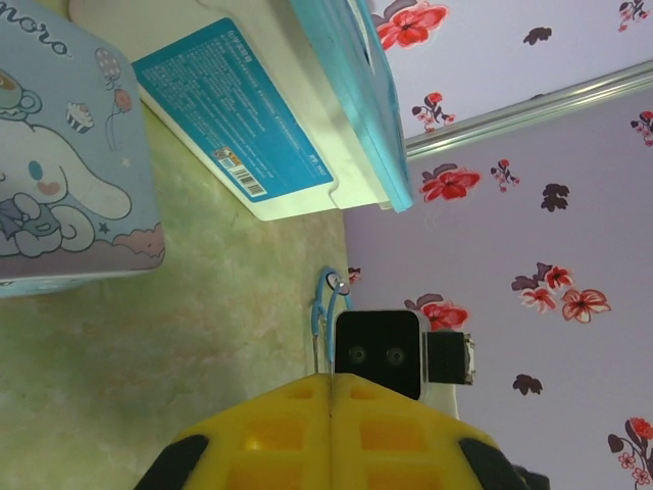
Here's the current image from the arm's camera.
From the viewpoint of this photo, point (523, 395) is 64.0 centimeters away.
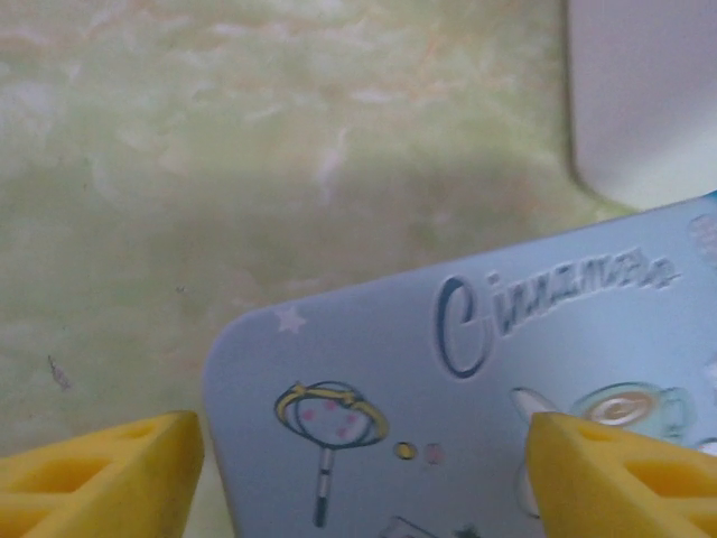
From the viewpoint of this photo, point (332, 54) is 21.5 centimeters away.
